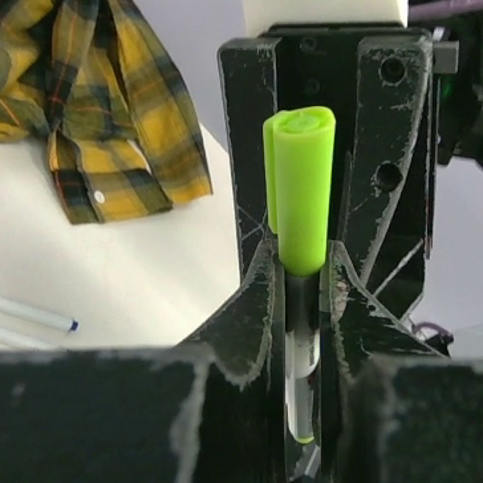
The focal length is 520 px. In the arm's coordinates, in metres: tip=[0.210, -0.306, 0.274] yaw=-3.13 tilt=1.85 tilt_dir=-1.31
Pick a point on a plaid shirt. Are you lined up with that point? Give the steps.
Plaid shirt: pixel (11, 43)
Spot straight below the gripper: below the picture
Offset right in the picture ≈ -0.183 m
Offset up in the picture ≈ 0.346 m
Picture right, in the arm's axes = (cos(yaw), sin(yaw)) = (cos(-3.13), sin(-3.13)) = (-1.000, -0.012)
Picture up, in the arm's axes = (-sin(yaw), cos(yaw)) = (0.012, -1.000)
Move = offset right * picture right + offset up * picture up = -0.183 * (-1.000, -0.012) + 0.346 * (0.012, -1.000) = (0.187, -0.344) m
Target = tip + move = (0.210, -0.306) + (0.187, -0.344) = (0.397, -0.650) m
Length of the move = sqrt(0.187^2 + (-0.344)^2) = 0.392 m
Lined up (within 0.02 m)? 0.392 >= 0.02, so no
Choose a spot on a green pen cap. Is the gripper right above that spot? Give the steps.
Green pen cap: pixel (297, 136)
Spot straight below the gripper: below the picture
Offset right in the picture ≈ -0.034 m
Offset up in the picture ≈ -0.031 m, after correcting for the viewing angle (in raw pixels, the point is above the landing spot)
Picture right, in the arm's axes = (cos(yaw), sin(yaw)) = (cos(-3.13), sin(-3.13)) = (-1.000, -0.012)
Picture up, in the arm's axes = (-sin(yaw), cos(yaw)) = (0.012, -1.000)
Move = offset right * picture right + offset up * picture up = -0.034 * (-1.000, -0.012) + (-0.031) * (0.012, -1.000) = (0.034, 0.031) m
Target = tip + move = (0.210, -0.306) + (0.034, 0.031) = (0.244, -0.275) m
Length of the move = sqrt(0.034^2 + 0.031^2) = 0.046 m
Lined up (within 0.02 m)? 0.046 >= 0.02, so no
